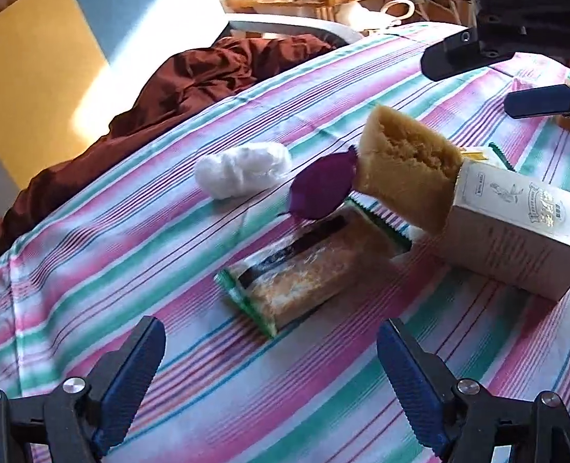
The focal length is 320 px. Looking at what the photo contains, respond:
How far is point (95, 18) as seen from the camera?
575 millimetres

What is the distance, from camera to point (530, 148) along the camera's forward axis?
9.77 inches

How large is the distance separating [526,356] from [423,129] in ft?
0.502

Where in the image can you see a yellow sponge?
(407, 176)

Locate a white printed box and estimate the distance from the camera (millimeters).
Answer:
[521, 228], 141 millimeters

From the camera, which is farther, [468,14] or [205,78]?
[468,14]

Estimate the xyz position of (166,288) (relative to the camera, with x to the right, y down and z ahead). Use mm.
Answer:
(-85, 41, 214)

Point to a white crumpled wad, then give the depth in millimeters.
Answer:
(244,169), 243 millimeters

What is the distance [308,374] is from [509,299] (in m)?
0.136

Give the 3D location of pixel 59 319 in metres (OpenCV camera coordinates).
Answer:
(-0.184, 0.073, 0.207)

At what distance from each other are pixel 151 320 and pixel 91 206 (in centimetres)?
25.5

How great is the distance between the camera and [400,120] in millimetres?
175

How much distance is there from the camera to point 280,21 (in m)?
0.671

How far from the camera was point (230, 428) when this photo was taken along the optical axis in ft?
0.479

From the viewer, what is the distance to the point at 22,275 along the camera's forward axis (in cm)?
25.0

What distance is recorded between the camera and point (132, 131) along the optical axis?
0.458 metres

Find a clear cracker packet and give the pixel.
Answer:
(309, 270)

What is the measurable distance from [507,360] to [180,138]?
369mm

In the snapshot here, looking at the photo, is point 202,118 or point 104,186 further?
point 202,118

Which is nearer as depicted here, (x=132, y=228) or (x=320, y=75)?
(x=132, y=228)

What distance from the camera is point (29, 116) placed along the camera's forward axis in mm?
576

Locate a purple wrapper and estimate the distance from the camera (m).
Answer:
[324, 187], 0.191 m
